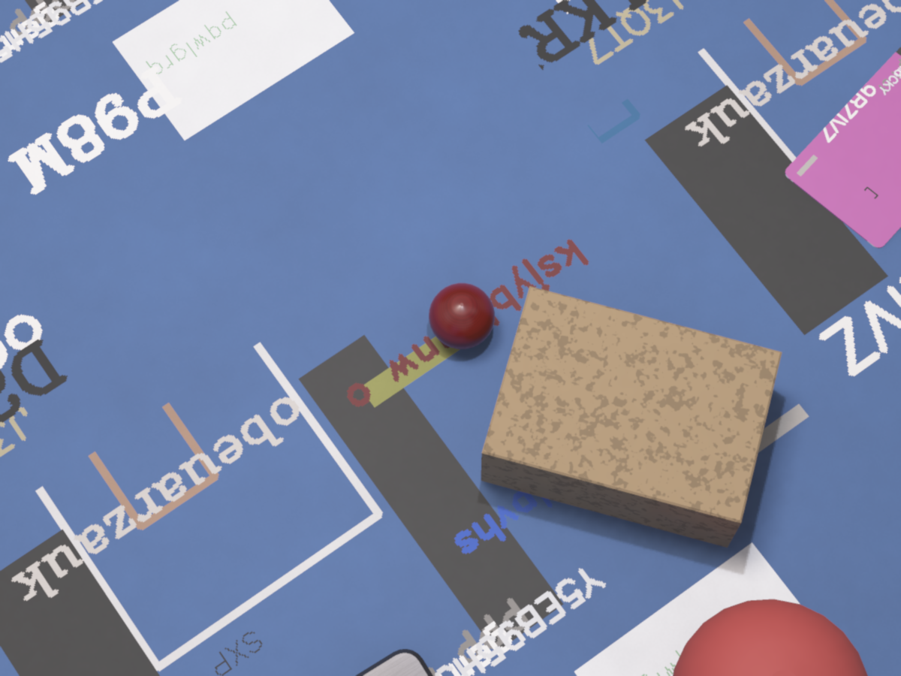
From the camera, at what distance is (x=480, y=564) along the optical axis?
2.628 feet

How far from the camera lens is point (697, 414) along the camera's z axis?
2.545 feet

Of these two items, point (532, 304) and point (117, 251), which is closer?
point (532, 304)

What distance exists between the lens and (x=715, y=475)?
76.7cm

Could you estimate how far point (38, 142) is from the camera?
2.836ft

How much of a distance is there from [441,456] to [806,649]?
17.8 cm

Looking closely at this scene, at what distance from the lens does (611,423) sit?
775mm

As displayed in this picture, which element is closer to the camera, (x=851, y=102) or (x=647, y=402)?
(x=647, y=402)

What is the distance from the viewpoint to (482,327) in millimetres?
812

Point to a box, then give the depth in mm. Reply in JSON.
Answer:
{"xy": [630, 417], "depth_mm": 776}

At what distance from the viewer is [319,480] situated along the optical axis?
81.3cm

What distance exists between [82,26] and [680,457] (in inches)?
13.26

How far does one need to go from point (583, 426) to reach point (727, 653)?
108 millimetres

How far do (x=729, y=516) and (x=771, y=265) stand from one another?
5.21 inches

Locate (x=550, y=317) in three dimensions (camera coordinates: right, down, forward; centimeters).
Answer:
(4.0, -0.8, 78.9)

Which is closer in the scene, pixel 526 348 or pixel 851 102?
pixel 526 348

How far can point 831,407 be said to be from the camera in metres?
0.822

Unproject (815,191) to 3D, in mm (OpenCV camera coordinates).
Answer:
(159, -64, 853)
